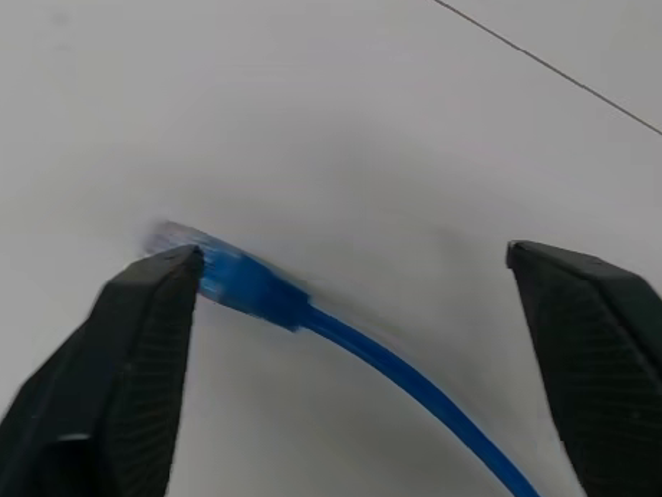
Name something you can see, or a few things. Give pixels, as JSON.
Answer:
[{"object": "blue cable", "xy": [421, 401]}]

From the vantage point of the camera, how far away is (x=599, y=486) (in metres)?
0.08

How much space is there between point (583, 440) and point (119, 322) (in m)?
0.06

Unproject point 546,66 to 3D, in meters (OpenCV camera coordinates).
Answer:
(0.066, -0.056, 0.172)

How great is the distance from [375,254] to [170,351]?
7.3 cm

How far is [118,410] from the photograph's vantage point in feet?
0.20

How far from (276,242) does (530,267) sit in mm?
64

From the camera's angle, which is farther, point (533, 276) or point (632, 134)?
point (632, 134)

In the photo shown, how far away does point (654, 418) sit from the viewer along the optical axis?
0.07m

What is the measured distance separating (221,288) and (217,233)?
0.02m

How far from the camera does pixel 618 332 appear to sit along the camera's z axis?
2.81 inches

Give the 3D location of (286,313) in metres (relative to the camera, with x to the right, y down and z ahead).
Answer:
(-0.010, 0.015, 0.129)

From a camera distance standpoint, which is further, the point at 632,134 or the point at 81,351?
the point at 632,134

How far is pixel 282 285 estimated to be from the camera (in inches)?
5.14

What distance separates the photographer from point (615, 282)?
7.7 centimetres

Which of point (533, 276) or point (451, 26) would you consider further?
point (451, 26)

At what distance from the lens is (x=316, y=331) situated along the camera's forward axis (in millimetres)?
133

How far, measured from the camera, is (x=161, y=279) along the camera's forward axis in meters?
0.08
